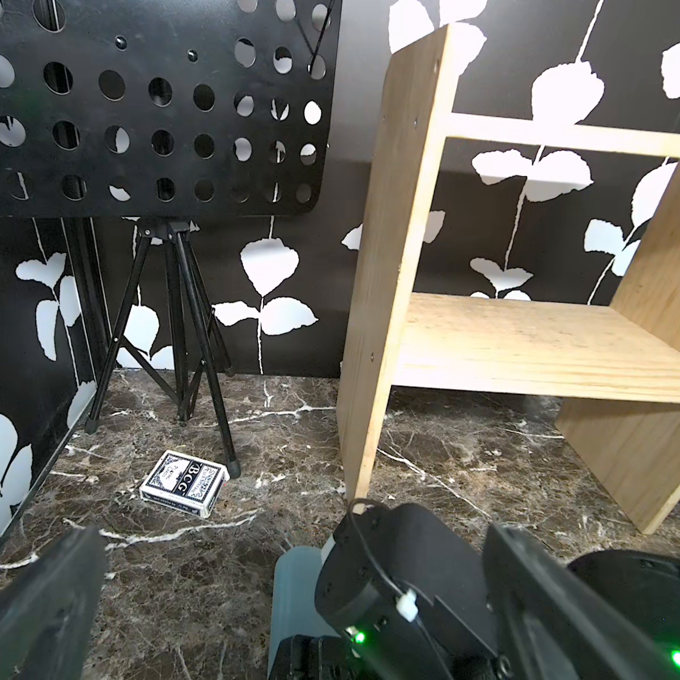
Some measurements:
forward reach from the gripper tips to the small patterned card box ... 29 cm
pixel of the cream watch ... not in this picture
